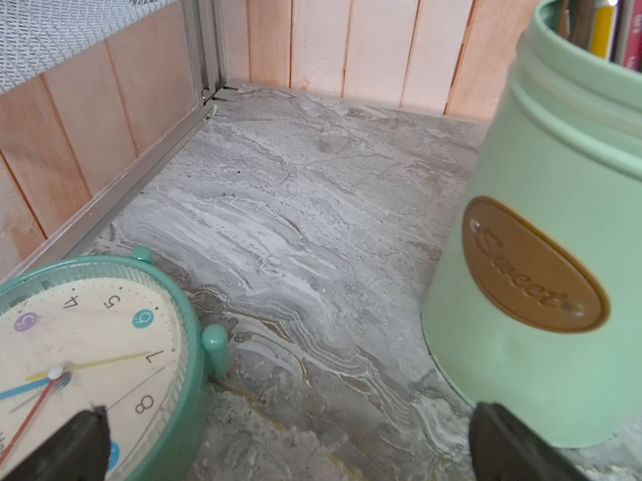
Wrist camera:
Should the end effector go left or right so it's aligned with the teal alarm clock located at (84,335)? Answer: Left
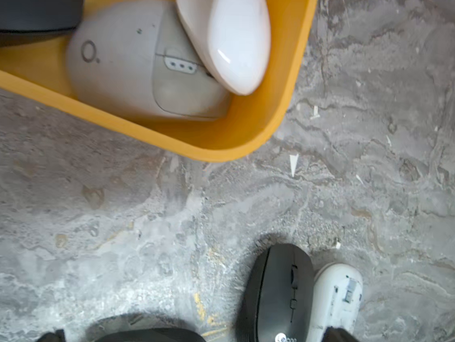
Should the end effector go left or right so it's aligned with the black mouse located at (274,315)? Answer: Right
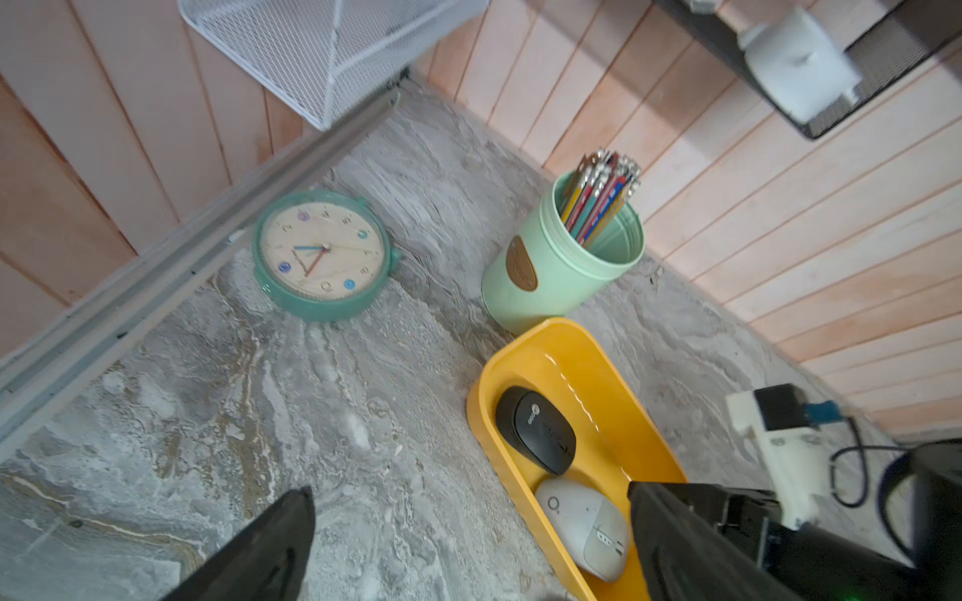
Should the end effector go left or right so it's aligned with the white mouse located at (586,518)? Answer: Right
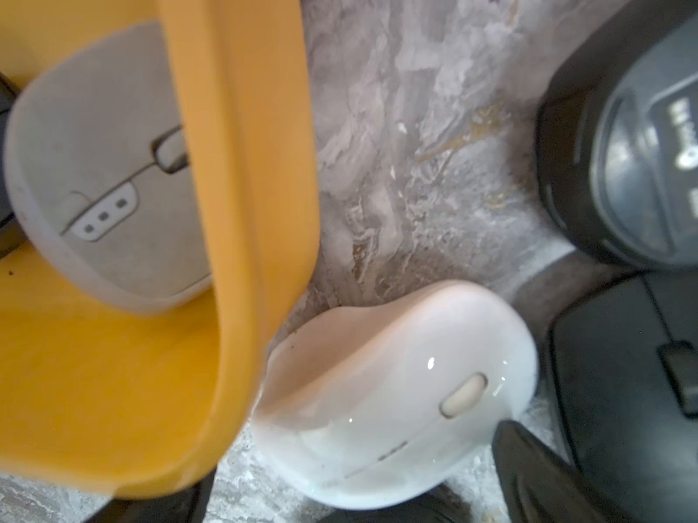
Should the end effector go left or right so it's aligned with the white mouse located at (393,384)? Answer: Right
